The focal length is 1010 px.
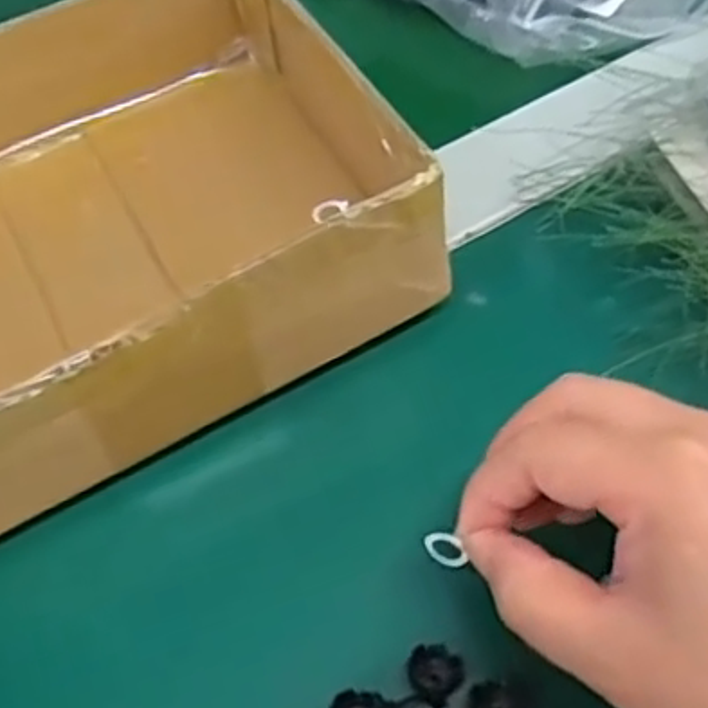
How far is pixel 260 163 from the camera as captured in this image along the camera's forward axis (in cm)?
38.2

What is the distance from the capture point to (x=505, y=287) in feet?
1.161

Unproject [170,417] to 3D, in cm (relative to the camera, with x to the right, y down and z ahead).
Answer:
(-5.5, 1.8, 31.1)

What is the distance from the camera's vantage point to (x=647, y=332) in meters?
0.335

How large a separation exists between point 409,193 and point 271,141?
0.367ft

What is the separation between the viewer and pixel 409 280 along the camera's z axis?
31.8cm

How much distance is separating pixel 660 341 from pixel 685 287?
0.065 ft

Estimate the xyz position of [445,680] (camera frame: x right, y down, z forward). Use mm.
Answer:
(26, 91, 291)

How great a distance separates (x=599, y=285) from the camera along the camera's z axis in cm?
34.7

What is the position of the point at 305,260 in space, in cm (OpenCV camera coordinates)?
(-1.4, -2.7, 28.9)

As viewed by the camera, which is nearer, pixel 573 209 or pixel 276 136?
pixel 573 209

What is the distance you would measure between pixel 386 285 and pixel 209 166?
0.110m

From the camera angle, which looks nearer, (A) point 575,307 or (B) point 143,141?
(A) point 575,307

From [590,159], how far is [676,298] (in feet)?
0.214

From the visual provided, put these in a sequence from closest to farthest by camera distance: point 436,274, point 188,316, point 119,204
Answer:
point 188,316 → point 436,274 → point 119,204

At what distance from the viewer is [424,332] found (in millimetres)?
351

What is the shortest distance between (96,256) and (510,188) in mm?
152

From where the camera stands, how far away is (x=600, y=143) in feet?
1.183

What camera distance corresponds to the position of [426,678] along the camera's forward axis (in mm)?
291

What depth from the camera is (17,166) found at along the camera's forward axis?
395 mm

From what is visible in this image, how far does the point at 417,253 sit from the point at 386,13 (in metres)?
0.190

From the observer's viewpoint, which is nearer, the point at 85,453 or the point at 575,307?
the point at 85,453

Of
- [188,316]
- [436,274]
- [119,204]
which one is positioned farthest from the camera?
[119,204]
